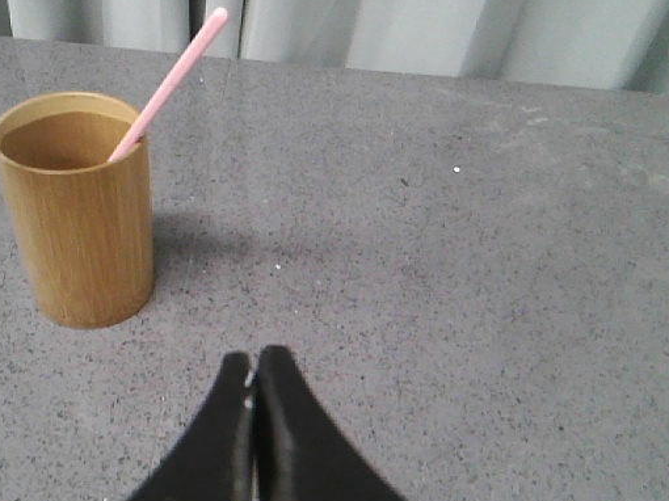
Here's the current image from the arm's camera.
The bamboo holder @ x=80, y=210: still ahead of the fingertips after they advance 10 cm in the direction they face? Yes.
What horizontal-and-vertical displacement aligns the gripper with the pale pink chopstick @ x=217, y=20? Left: 2.2 cm, up: 5.4 cm.
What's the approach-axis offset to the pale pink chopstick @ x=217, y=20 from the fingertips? About 21.0 cm.
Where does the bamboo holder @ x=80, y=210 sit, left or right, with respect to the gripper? Left.
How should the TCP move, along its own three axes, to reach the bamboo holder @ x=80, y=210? Left: 9.8 cm, down: 4.4 cm, forward: 22.5 cm.
